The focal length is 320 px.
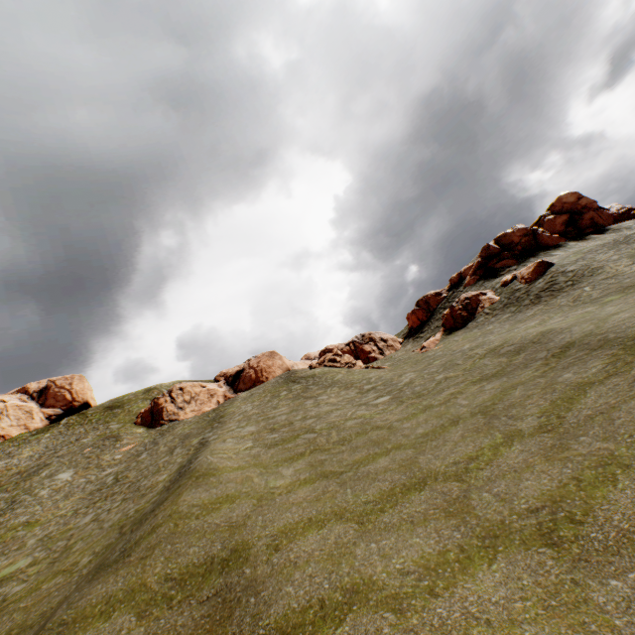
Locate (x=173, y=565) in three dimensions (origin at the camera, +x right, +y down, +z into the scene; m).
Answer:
(-4.32, 7.41, 9.51)

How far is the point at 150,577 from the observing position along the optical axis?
9227mm

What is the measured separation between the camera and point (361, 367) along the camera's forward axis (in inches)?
1405

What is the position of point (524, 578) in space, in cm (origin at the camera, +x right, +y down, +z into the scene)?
(350, 442, 537)

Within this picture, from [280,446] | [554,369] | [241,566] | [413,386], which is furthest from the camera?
[413,386]

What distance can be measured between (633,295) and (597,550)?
17.4 m

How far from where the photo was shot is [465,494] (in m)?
8.14

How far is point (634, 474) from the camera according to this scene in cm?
632

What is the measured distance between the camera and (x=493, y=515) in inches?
279

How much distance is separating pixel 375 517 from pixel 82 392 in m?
79.1

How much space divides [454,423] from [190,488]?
11641mm

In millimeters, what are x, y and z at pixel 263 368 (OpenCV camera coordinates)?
(-8138, 7690, 47781)

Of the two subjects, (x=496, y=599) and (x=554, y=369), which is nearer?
(x=496, y=599)

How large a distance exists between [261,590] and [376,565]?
9.27 feet

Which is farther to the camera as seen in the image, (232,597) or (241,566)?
(241,566)

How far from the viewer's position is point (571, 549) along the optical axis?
5.52m

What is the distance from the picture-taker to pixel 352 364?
36.4 metres

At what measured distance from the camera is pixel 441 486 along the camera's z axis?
353 inches

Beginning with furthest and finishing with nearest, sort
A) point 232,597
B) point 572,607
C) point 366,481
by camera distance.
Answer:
1. point 366,481
2. point 232,597
3. point 572,607

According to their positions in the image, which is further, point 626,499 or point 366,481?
point 366,481

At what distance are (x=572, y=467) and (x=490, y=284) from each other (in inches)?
1280

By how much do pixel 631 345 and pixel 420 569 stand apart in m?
10.6

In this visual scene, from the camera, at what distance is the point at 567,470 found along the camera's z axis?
7359 millimetres
